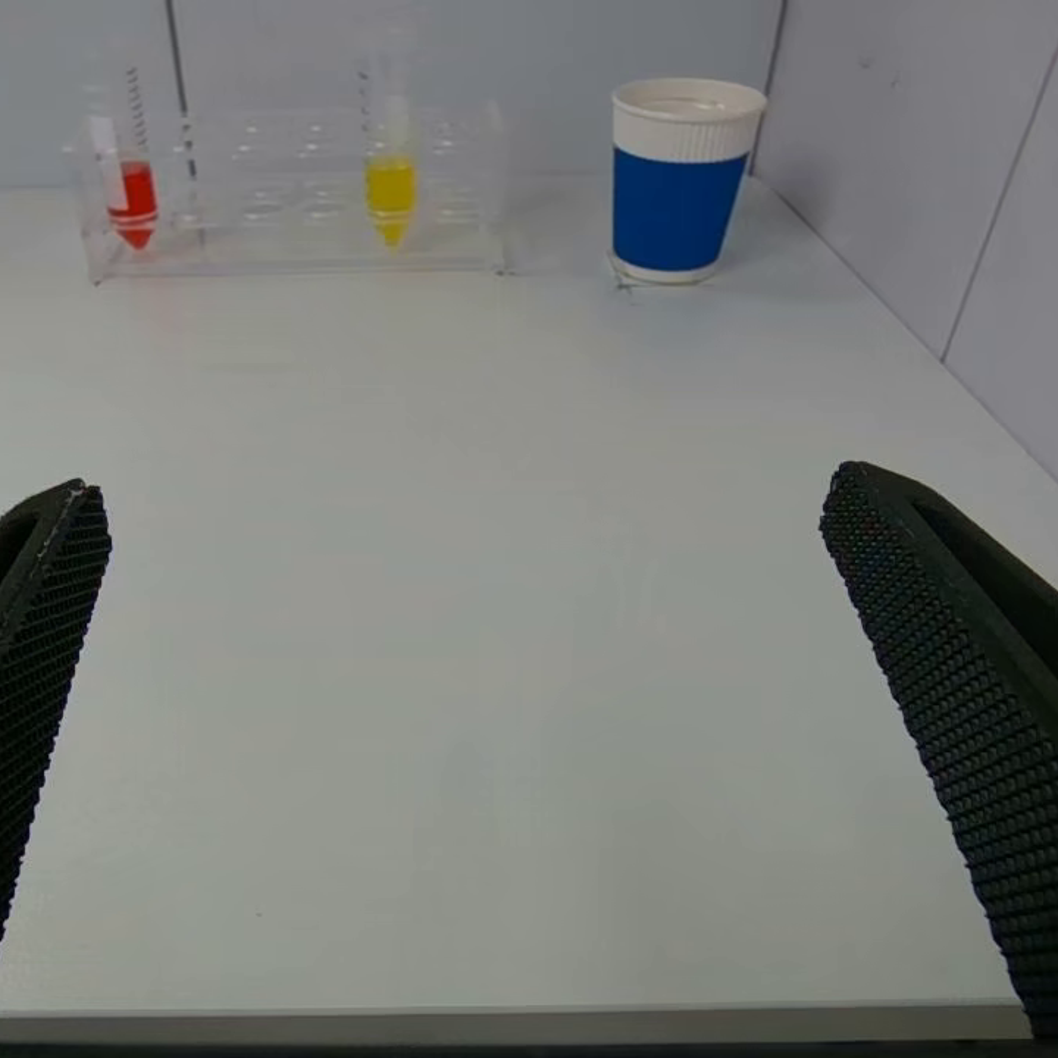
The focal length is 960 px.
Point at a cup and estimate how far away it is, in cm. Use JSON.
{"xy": [682, 115], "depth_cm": 46.6}
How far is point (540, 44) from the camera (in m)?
0.63
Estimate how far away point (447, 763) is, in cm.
27.2
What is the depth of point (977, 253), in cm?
42.5
